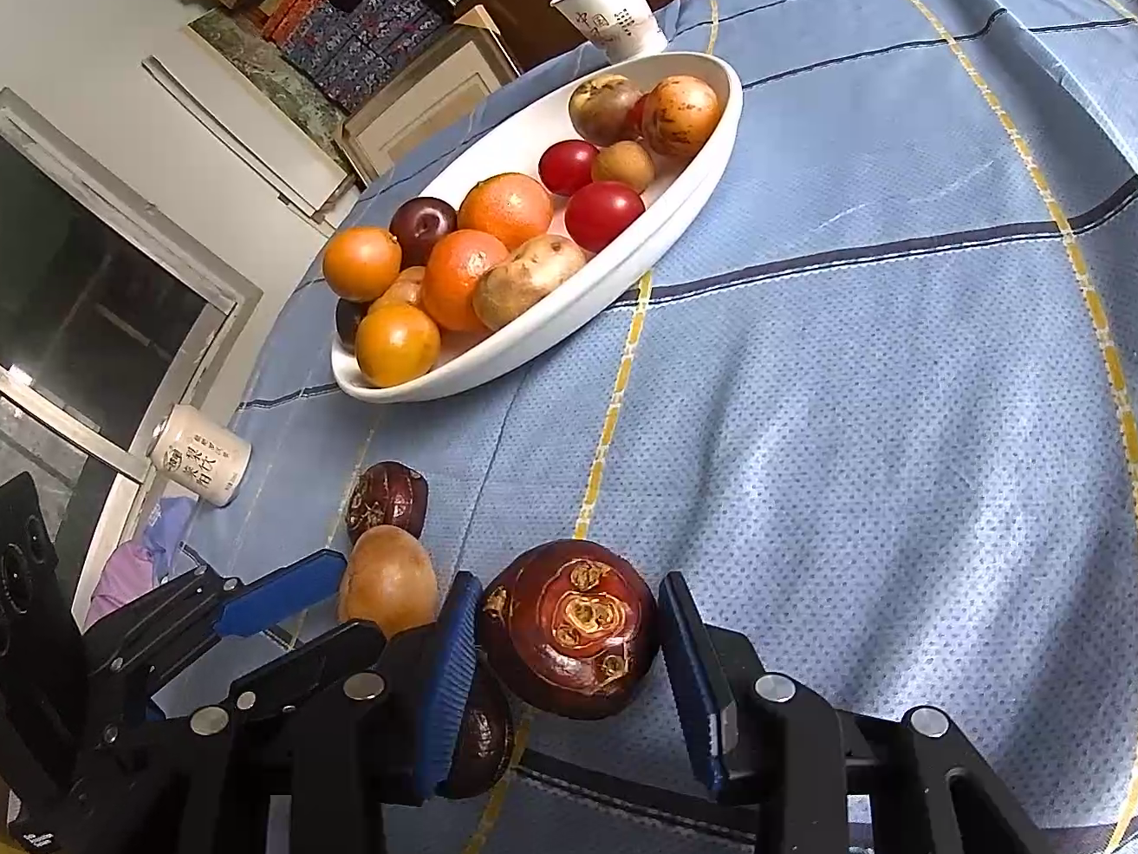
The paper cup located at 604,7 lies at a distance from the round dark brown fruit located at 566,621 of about 42.9cm.
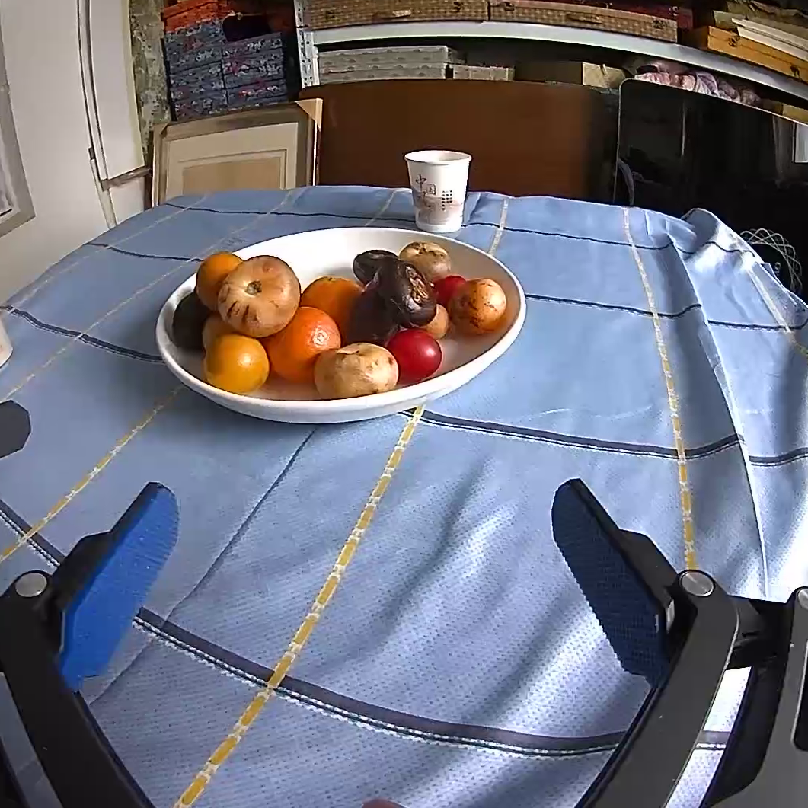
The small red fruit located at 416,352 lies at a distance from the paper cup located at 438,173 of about 28.2cm.
